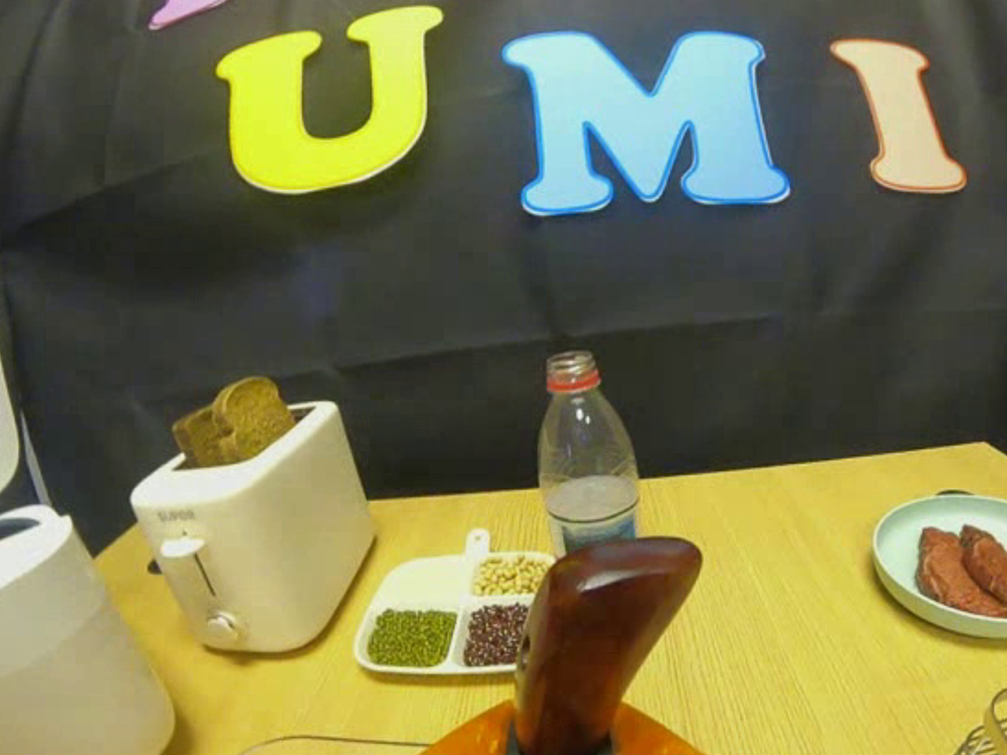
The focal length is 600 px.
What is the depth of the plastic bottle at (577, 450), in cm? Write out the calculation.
Real size ≈ 5.7 cm
Endpoints: (537, 458), (629, 440)
Apparent size = sqrt((629 - 537)^2 + (458 - 440)^2) = 94 px
Depth = focal length * real size / apparent size = 600 * 5.7 / 94 = 36.4 cm
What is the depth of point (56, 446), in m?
0.72
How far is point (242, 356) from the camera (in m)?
0.73
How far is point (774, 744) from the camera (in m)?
0.29
